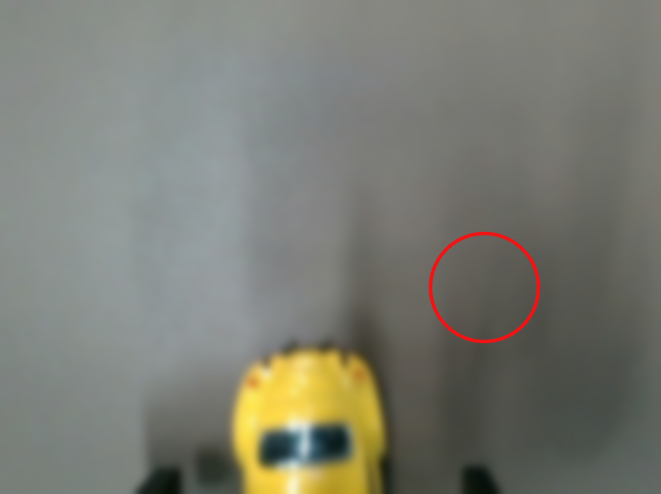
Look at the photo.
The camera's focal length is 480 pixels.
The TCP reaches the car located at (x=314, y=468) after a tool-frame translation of 0.00 meters to the left, 0.02 meters up and 0.03 meters back.
